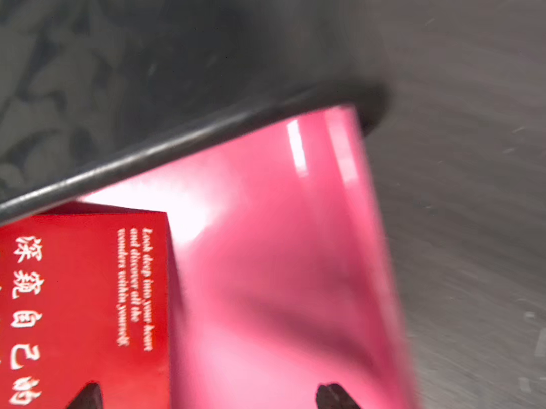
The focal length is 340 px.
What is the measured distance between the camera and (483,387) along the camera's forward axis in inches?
9.11

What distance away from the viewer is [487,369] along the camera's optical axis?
0.762 ft

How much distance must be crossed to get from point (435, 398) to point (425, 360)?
2.2 centimetres

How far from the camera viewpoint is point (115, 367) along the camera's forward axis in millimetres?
133

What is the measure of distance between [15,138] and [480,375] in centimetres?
27.5

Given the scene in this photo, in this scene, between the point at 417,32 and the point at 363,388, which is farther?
the point at 417,32

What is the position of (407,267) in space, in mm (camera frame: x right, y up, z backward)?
(87, -40, -244)

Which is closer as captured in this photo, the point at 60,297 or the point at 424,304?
the point at 60,297

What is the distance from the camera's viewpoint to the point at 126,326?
137mm

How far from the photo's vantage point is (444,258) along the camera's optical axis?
242mm

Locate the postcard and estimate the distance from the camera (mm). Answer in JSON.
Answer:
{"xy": [46, 319], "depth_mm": 126}

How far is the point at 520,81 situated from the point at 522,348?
15.7cm

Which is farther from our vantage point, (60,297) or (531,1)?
(531,1)

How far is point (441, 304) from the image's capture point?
0.784ft

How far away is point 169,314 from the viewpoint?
152mm

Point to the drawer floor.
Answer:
(275, 294)

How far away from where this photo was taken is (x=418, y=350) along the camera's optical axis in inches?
9.37

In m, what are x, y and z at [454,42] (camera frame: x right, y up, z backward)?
(0.121, 0.104, -0.256)

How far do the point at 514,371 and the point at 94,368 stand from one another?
0.242 metres
